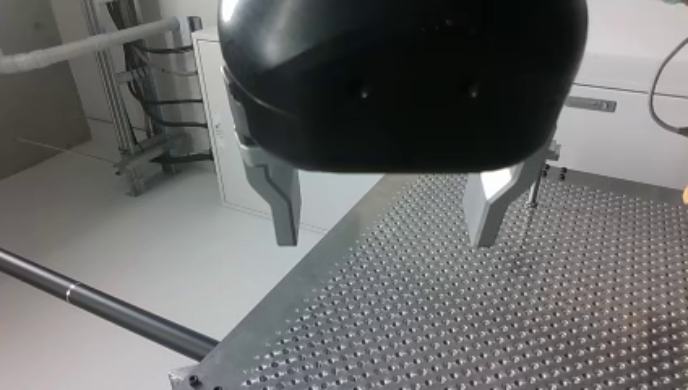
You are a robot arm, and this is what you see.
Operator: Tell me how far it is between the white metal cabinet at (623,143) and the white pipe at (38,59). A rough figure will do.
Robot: 185 centimeters
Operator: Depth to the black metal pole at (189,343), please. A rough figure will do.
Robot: 58 centimeters
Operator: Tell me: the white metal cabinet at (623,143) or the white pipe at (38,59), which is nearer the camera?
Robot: The white metal cabinet
